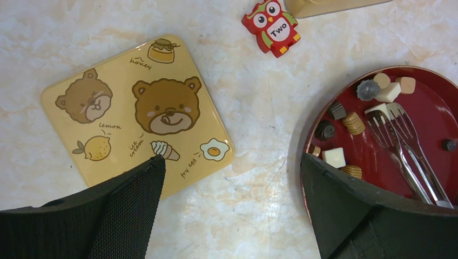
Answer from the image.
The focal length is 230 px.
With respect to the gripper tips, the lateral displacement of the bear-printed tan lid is 12.4 centimeters to the left.
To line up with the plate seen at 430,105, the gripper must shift right.
